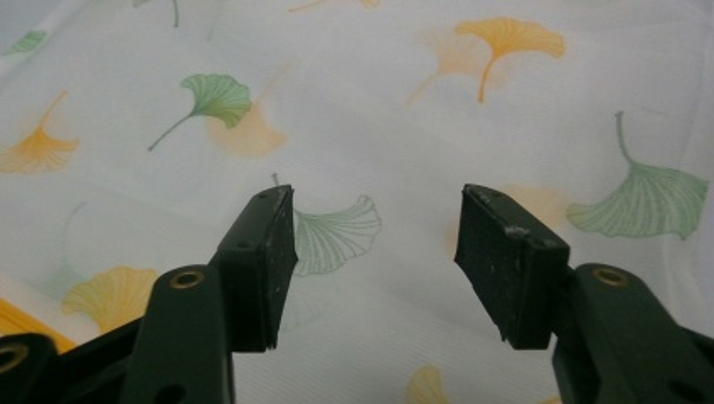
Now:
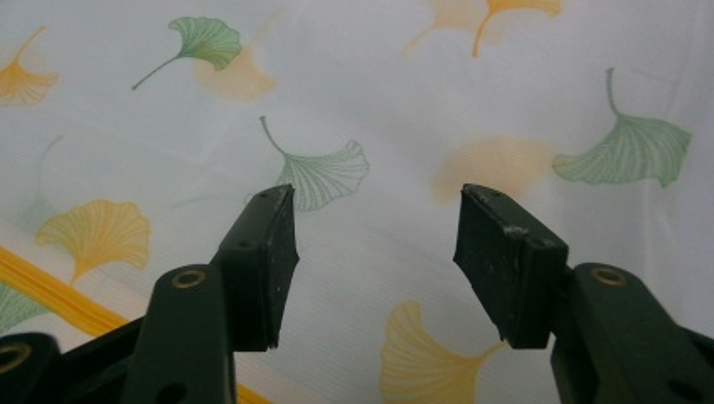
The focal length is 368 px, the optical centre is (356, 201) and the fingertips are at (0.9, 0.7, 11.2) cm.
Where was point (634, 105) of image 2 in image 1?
[646, 151]
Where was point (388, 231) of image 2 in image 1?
[402, 291]
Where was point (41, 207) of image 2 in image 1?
[66, 275]
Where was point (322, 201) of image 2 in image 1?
[336, 262]
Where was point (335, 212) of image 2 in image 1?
[350, 274]
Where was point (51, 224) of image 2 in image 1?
[75, 292]
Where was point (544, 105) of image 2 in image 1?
[555, 152]
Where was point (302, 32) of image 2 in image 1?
[309, 85]
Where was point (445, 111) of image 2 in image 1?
[454, 161]
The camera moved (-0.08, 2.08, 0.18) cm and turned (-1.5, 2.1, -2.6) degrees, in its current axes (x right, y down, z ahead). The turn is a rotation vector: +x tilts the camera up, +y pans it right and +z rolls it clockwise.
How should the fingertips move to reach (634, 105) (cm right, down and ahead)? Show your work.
Match in image 1: (646, 151)
Lens distortion: small
Corrected for the turn = (646, 151) rotated by (1.5, -2.1, 2.6) degrees = (628, 155)
Shift in y = 155 - 105 = 50 px
Pixels from centre = 155 - 201 = -46 px
Depth = (focal length · move down - pixels from centre · move ahead) / shift = (368 · 2.08 - (-46) · 0.18) / 50 = (765.44 - (-8.28)) / 50 = 773.72 / 50 = 15.5 cm
Right of the camera ≈ 11.9 cm
Down from the camera ≈ -4.1 cm
From the fingertips = (right, down, depth) - fingertips = (11.9, -4.1, 15.5) - (0.9, 0.7, 11.2) = (11.0, -4.8, 4.3) cm
If I closed now, would that point be between the fingertips? no
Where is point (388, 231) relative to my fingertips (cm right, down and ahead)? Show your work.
Match in image 1: (402, 291)
Lens distortion: small
Corrected for the turn = (402, 291) rotated by (1.5, -2.1, 2.6) degrees = (384, 282)
Shift in y = 282 - 231 = 51 px
Pixels from centre = 282 - 201 = 81 px
Depth = (focal length · move down - pixels from centre · move ahead) / shift = (368 · 2.08 - 81 · 0.18) / 51 = (765.44 - 14.58) / 51 = 750.86 / 51 = 14.7 cm
Right of the camera = (x - centre x) · depth / focal length = (388 - 356) · 14.7 / 368 = 1.3 cm
Down from the camera = (y - centre y) · depth / focal length = (231 - 201) · 14.7 / 368 = 1.2 cm
From the fingertips = (right, down, depth) - fingertips = (1.3, 1.2, 14.7) - (0.9, 0.7, 11.2) = (0.4, 0.5, 3.5) cm
If I closed now, would that point be between the fingertips? no
